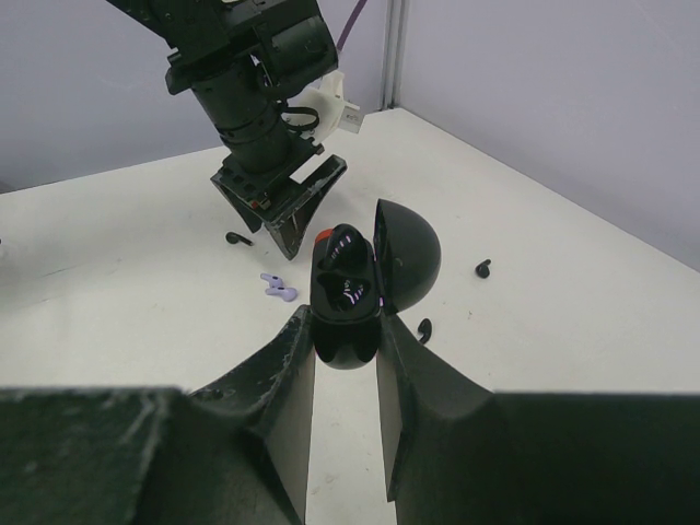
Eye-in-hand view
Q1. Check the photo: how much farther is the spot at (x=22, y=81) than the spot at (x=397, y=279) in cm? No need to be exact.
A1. Around 46 cm deeper.

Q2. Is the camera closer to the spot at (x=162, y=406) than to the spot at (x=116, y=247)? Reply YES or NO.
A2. YES.

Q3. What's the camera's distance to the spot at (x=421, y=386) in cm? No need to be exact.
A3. Roughly 8 cm from the viewpoint.

